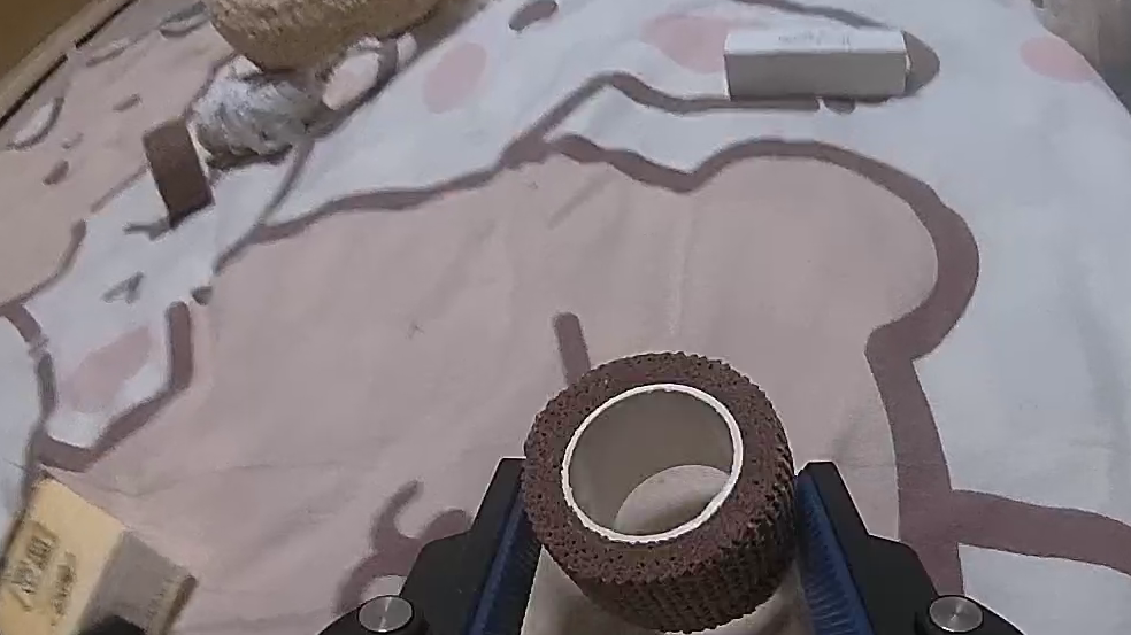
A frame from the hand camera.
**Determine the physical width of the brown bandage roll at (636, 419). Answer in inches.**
1.6

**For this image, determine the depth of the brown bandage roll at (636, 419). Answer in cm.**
11.6

